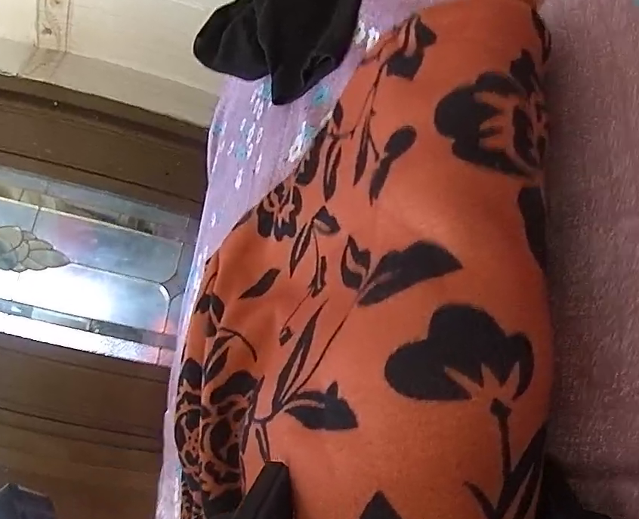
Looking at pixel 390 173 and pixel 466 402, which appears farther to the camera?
pixel 390 173

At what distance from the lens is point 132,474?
0.868m

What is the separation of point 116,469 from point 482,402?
39.05 inches

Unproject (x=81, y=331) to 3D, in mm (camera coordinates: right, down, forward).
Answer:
(-529, 131, 919)

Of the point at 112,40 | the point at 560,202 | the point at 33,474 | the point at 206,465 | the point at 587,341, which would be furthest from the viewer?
the point at 112,40

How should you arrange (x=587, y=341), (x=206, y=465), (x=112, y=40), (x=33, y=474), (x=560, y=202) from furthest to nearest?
(x=112, y=40) → (x=33, y=474) → (x=206, y=465) → (x=560, y=202) → (x=587, y=341)

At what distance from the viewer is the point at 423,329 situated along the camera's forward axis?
0.096m

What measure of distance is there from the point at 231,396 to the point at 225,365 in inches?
0.59

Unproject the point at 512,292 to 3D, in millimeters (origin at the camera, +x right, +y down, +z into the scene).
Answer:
(41, 6, 94)

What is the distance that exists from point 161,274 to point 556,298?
1006 millimetres

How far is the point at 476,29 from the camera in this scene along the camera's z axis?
125mm

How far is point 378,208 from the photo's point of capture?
0.125m

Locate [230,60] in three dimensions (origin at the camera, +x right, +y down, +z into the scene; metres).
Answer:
(-0.101, -0.214, 0.460)

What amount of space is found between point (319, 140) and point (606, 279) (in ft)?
0.440

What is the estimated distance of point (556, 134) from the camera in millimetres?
139

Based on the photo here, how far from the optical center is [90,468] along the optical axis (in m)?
0.831

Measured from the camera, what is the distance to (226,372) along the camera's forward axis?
0.216 m

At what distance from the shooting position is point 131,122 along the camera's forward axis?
1.062 meters

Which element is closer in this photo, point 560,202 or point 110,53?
point 560,202

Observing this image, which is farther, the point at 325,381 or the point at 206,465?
the point at 206,465

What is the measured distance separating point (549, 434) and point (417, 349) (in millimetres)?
53

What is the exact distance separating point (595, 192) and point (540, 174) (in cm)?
2.4

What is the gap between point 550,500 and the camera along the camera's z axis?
8.4 centimetres
